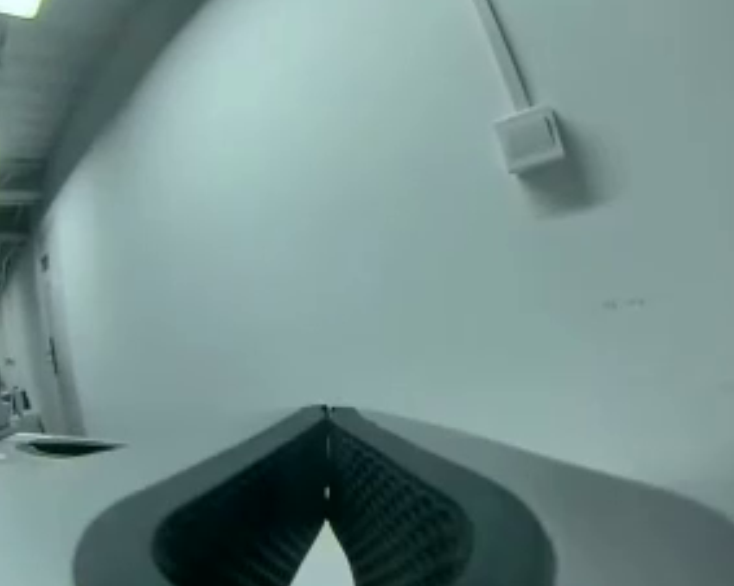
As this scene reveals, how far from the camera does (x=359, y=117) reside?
744 mm

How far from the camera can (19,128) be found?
189.3cm

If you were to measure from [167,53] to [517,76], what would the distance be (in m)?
1.273

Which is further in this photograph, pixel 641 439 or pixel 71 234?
pixel 71 234

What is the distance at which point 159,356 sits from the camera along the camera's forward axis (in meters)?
1.437

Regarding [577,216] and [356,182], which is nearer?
[577,216]

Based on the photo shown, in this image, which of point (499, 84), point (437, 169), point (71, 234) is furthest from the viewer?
point (71, 234)

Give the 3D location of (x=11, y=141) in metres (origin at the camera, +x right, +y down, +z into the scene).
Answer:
(-2.499, -0.969, 2.000)

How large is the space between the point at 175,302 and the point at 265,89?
0.806m

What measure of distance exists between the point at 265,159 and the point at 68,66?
1.682 metres

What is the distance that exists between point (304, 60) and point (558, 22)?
1.837ft

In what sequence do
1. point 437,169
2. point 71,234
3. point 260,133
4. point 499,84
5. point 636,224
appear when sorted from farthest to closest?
point 71,234 > point 260,133 > point 437,169 > point 499,84 > point 636,224

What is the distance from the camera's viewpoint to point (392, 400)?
0.806 m

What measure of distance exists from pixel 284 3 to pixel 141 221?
1020mm

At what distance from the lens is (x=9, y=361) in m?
4.339

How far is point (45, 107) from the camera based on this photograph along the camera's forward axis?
179.6cm

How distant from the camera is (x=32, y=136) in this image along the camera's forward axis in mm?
2044

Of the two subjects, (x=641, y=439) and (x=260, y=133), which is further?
(x=260, y=133)

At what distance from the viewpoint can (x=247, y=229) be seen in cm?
99.8

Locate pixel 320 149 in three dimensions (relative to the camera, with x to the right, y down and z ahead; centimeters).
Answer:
(-10.1, -31.3, 81.4)

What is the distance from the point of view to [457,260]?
678 mm

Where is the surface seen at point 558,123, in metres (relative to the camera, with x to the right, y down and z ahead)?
(0.300, -0.250, 0.537)

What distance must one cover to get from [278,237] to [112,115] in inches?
52.55
